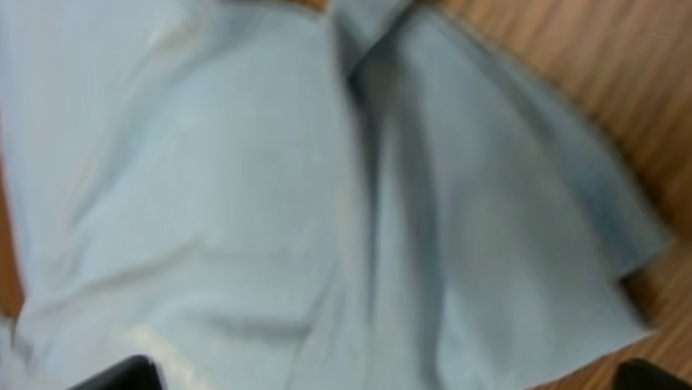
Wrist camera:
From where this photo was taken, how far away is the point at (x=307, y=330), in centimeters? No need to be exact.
It's roughly 23 centimeters from the lens.
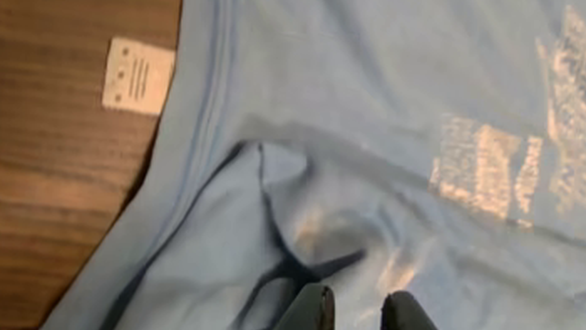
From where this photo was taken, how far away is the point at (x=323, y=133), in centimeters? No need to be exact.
It's roughly 24 centimeters from the lens.
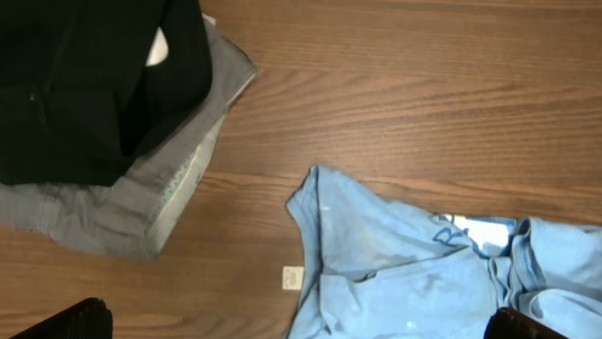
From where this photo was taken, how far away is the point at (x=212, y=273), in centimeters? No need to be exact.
It's roughly 44 centimeters from the lens.
